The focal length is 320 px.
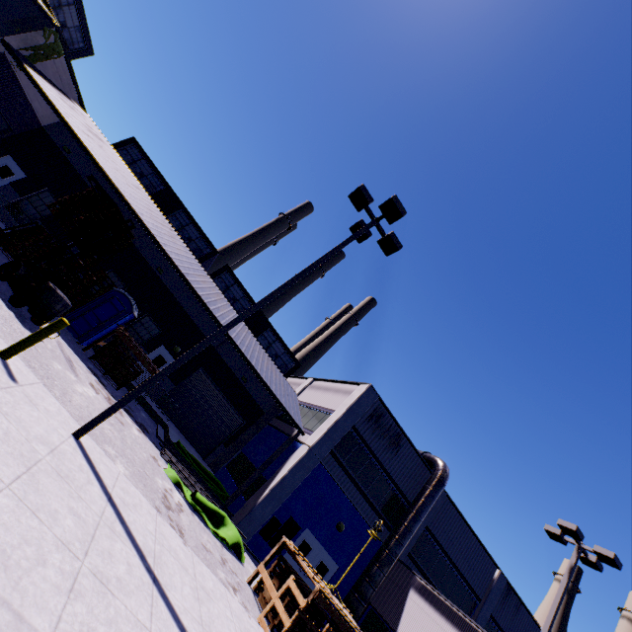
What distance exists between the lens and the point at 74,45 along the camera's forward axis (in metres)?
20.0

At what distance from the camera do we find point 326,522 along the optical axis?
16641mm

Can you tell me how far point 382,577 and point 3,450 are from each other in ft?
60.5

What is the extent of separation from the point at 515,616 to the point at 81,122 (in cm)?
4120

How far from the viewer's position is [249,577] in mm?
10742

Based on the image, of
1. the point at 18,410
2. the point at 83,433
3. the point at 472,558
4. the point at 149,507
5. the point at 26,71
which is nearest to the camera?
the point at 18,410

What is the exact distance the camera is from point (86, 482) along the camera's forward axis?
5453mm

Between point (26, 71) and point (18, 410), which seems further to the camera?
point (26, 71)

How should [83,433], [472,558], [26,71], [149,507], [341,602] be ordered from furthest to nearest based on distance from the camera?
[472,558] → [26,71] → [341,602] → [149,507] → [83,433]

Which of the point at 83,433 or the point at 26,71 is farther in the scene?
the point at 26,71

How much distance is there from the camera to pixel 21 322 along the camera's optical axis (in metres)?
9.27

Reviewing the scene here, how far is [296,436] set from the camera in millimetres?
17922

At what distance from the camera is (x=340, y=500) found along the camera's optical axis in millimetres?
17141

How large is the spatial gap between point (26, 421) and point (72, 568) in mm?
2680

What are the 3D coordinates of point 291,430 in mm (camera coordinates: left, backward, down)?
(1559, -20359, 7348)

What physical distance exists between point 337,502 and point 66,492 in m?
15.2

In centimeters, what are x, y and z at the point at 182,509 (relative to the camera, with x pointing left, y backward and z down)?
(428, -1010, 617)

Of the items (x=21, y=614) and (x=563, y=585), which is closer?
(x=21, y=614)

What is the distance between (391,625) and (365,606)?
1791 mm

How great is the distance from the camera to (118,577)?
14.2ft

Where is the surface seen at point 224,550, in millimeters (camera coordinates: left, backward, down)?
(3193, -11047, 8199)

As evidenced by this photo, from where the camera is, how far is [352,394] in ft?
62.4

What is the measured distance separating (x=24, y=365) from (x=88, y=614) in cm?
544
